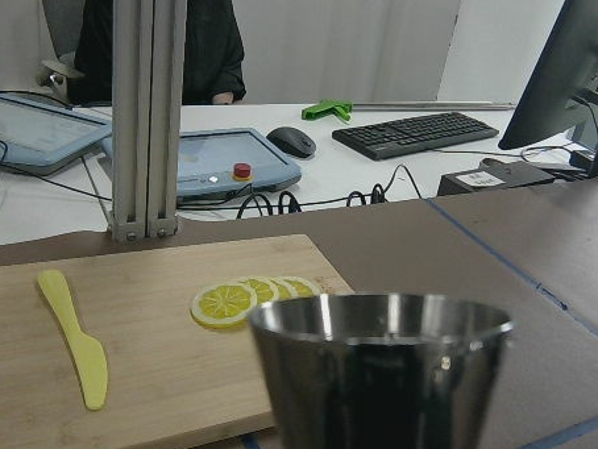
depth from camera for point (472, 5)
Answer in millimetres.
Close to 2303 mm.
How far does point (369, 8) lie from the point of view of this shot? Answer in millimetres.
It's about 2671 mm away.
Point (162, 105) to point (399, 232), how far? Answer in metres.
The distance is about 0.335 m.
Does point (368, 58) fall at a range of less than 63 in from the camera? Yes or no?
no
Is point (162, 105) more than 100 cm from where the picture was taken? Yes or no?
no
